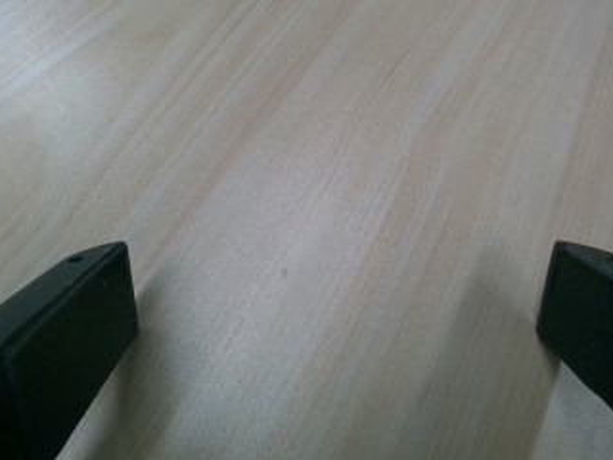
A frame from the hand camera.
The depth at the spot at pixel (173, 135) is 12.3 cm.
Seen from the camera, the spot at pixel (612, 361) lies at a depth of 7.1 cm.
In this image, the depth of the spot at pixel (548, 424) is roughly 9.0 cm.
Measured in 3D, the distance from the spot at pixel (391, 344) to the spot at pixel (69, 87) is 12.5 cm.
Between the spot at pixel (435, 342) and the spot at pixel (69, 87), the one that comes first in depth is the spot at pixel (435, 342).
